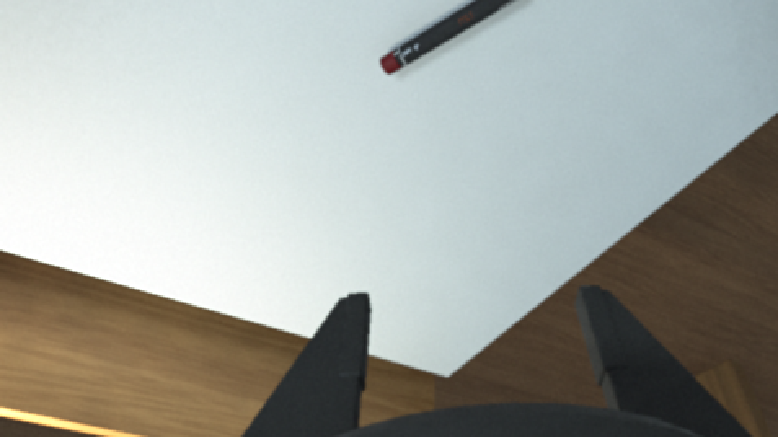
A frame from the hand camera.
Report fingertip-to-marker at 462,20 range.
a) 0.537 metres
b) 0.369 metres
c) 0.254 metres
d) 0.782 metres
c
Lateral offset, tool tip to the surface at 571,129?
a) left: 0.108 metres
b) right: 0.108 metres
b
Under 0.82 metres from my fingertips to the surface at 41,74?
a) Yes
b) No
a
